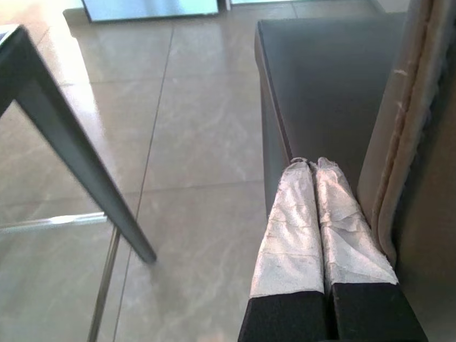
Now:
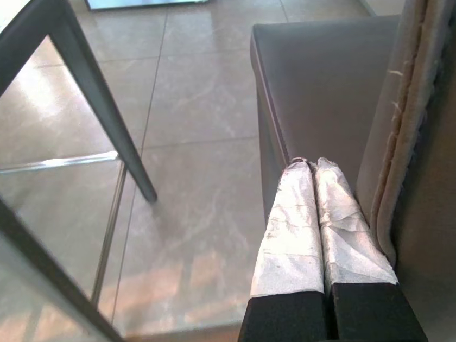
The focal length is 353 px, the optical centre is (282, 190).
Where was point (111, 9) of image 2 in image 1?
[114, 21]
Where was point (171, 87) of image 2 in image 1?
[176, 115]
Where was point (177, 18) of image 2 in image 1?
[185, 31]
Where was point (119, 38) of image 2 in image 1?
[121, 55]
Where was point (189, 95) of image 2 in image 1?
[196, 126]
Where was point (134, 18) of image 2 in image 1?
[138, 32]
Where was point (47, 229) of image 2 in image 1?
[28, 296]
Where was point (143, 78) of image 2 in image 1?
[145, 104]
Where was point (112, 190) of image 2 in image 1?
[105, 246]
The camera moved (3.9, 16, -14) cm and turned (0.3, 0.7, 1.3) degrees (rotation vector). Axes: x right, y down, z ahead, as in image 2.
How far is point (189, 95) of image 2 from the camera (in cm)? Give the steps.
In image 1: (196, 126)
Lens distortion: small
Corrected for the turn = (196, 126) rotated by (-0.3, -0.7, -1.3) degrees = (190, 130)
Shift in y = 130 - 95 = 35 px
Pixels from centre = 130 - 190 = -60 px
Depth = (focal length * move down - pixels from centre * move ahead) / shift = (353 * 16 - (-60) * (-14)) / 35 = (5648 - 840) / 35 = 4808 / 35 = 137.4 cm
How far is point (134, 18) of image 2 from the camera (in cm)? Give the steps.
In image 1: (138, 32)
Lens distortion: small
Corrected for the turn = (138, 32) rotated by (-0.3, -0.7, -1.3) degrees = (130, 37)
Shift in y = 37 - 18 = 19 px
Pixels from centre = 37 - 190 = -153 px
Depth = (focal length * move down - pixels from centre * move ahead) / shift = (353 * 16 - (-153) * (-14)) / 19 = (5648 - 2142) / 19 = 3506 / 19 = 184.5 cm
